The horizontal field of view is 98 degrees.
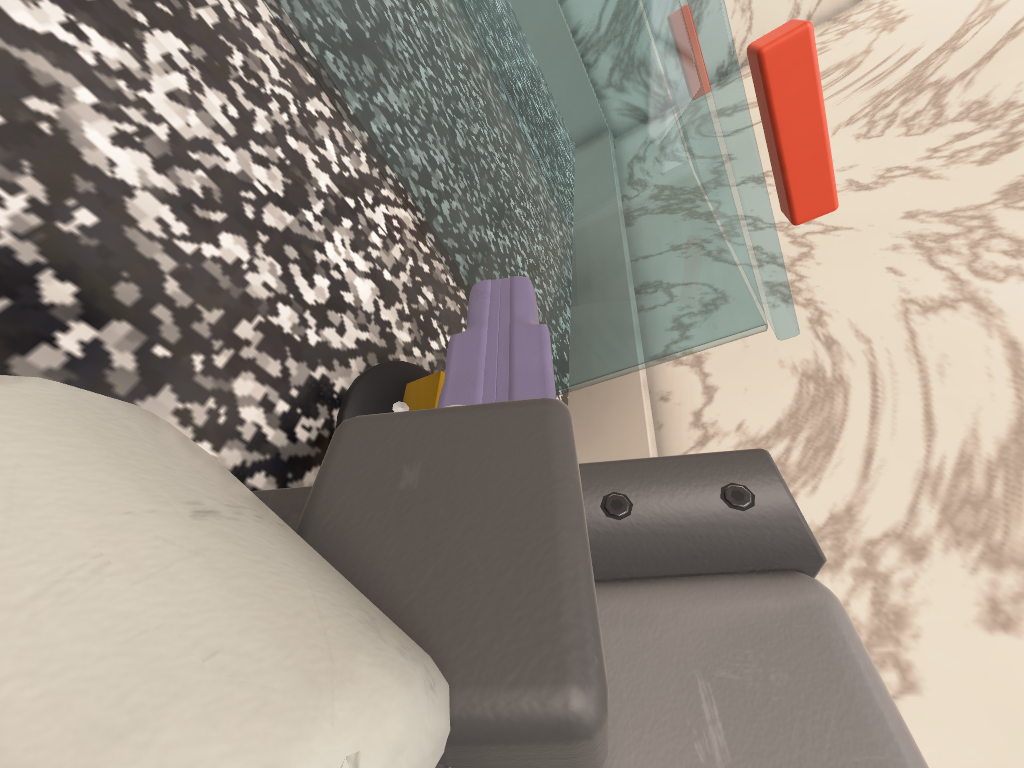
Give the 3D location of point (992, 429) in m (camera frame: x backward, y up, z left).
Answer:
(-0.287, -0.029, -0.309)

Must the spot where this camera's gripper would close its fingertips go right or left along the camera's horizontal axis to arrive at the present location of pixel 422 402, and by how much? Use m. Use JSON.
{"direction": "left", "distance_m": 0.027}

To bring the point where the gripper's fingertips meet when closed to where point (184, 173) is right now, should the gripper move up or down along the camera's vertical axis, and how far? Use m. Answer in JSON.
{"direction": "up", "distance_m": 0.032}

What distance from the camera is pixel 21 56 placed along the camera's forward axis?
95mm

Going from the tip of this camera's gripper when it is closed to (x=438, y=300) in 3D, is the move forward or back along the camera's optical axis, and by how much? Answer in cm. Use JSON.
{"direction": "forward", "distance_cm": 5.5}

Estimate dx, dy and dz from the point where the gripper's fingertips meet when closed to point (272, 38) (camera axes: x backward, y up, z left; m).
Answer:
(-0.009, 0.103, 0.087)

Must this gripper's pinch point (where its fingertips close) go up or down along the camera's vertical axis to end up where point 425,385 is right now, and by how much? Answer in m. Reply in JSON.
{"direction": "down", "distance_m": 0.025}

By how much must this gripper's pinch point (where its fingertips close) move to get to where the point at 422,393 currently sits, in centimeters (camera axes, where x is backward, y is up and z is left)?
(1.1, -2.8, 2.7)

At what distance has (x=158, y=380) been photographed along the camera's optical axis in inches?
3.93

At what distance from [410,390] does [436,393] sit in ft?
0.044

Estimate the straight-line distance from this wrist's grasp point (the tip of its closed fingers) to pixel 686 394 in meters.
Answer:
0.326

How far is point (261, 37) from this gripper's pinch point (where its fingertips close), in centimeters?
13.4

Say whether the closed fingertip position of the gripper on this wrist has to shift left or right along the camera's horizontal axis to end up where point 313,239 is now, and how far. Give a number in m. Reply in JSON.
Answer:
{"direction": "left", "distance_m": 0.067}

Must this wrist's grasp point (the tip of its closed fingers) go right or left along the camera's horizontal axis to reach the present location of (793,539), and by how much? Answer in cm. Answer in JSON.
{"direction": "right", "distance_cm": 4.0}

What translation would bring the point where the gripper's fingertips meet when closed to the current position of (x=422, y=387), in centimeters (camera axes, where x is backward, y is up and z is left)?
(0.9, -2.6, 2.8)

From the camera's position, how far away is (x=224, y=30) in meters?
0.147

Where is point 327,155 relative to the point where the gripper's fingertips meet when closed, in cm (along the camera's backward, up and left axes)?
(-1.7, 6.4, 7.0)

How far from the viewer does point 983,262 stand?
0.362m

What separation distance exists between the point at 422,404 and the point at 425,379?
11 millimetres
